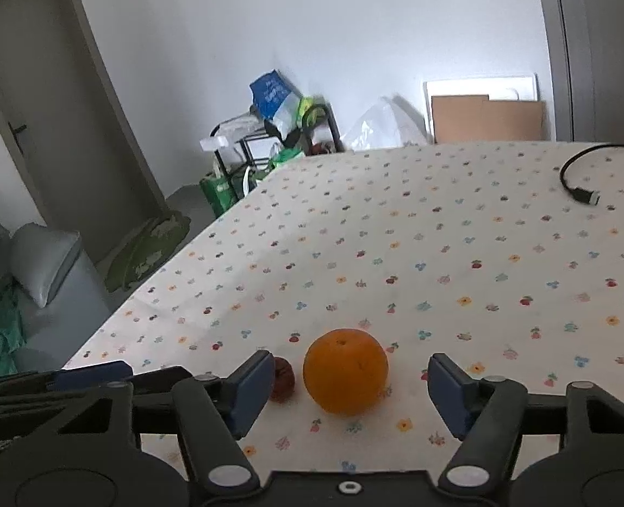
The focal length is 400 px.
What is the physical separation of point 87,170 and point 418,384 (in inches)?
101.80

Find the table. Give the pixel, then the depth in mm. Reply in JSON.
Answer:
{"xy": [501, 251], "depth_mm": 250}

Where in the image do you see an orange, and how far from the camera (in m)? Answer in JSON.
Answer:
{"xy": [345, 371], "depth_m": 0.175}

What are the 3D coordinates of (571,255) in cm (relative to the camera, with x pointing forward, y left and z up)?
(22.2, -16.4, 0.0)

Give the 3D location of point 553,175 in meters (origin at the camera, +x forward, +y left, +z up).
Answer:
(0.305, -0.207, 0.070)

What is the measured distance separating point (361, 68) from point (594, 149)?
4.842ft

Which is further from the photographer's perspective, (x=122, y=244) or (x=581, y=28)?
(x=122, y=244)

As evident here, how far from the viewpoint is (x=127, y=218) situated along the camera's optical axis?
8.227 ft

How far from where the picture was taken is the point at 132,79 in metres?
2.27

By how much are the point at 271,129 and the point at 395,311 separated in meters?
1.72

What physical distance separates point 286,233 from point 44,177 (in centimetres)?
233.3

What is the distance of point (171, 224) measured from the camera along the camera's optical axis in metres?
2.44

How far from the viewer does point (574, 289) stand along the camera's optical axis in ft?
0.66

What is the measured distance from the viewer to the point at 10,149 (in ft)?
5.78

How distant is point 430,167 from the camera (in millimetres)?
386

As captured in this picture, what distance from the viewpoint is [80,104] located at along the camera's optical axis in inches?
83.55

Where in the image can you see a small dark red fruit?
[283,379]

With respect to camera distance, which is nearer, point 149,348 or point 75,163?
point 149,348

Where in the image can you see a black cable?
[582, 196]

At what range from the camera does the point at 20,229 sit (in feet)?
5.62

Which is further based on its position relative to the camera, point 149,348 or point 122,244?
point 122,244
